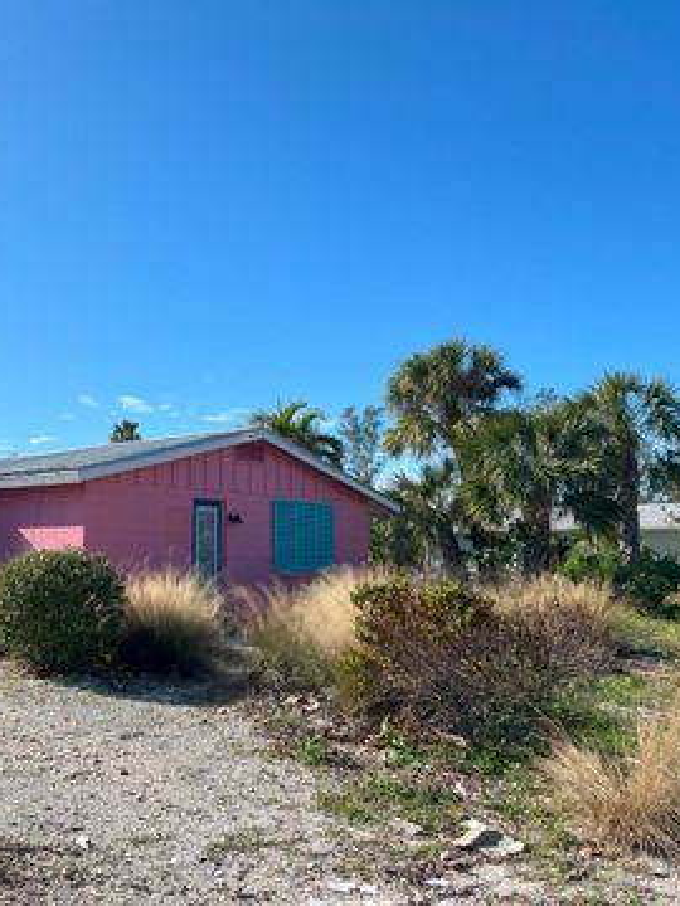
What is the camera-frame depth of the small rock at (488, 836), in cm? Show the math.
Edge pixels: (457, 834), (526, 848)
Physical size across the view ≈ 35.3 cm
Size in pixels = √((526 − 457)² + (848 − 834)²) = 70 px
Focal length ≈ 920 px
Distance = focal length × physical size / size in pixels = 920 × 35.3 / 70 = 463.9 cm
